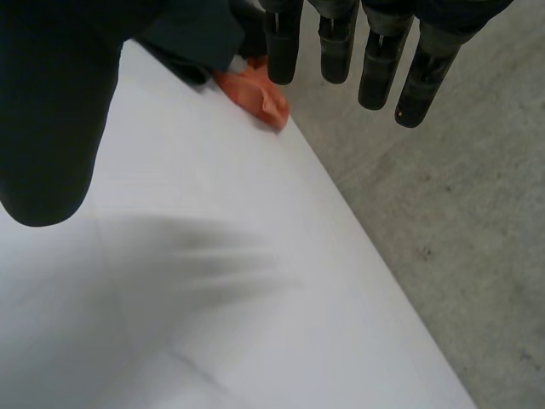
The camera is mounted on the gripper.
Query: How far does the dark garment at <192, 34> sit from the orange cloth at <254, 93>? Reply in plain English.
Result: I'd say 12.1 centimetres.
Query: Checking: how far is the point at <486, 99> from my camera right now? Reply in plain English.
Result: Maybe 57.0 centimetres.
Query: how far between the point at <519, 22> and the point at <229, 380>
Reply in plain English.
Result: My estimate is 69.2 centimetres.
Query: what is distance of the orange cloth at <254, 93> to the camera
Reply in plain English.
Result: It's about 51.3 centimetres away.
